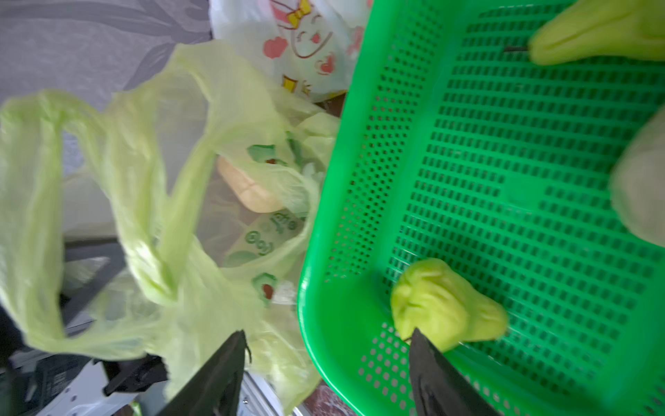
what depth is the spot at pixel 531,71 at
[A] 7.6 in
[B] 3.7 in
[A]
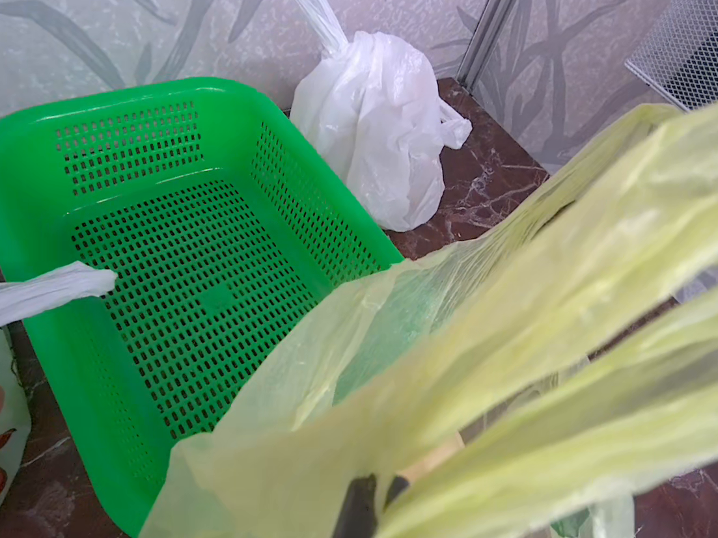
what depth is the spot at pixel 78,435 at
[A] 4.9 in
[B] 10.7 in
[B]
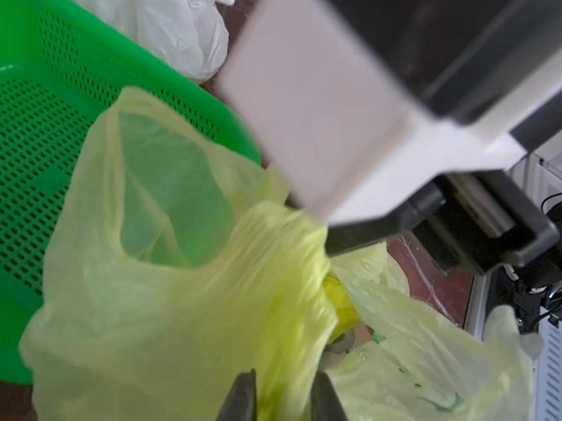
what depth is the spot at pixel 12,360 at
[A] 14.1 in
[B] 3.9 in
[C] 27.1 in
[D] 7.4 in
[D]
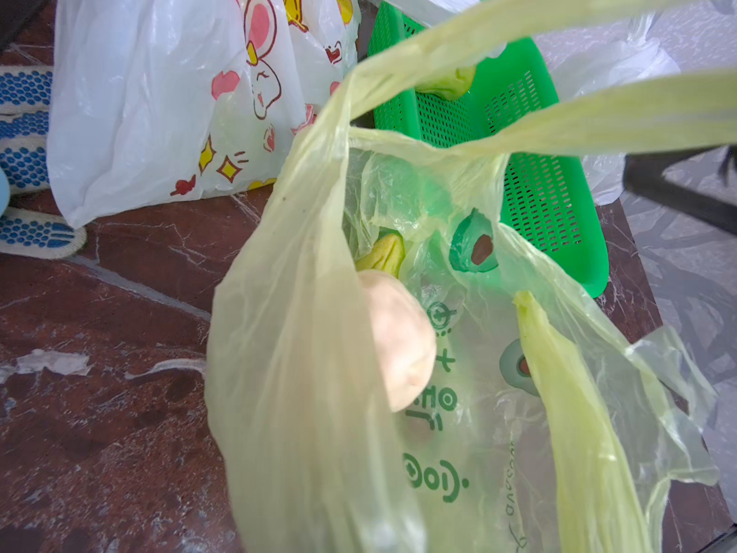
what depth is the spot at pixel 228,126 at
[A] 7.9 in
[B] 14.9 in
[A]
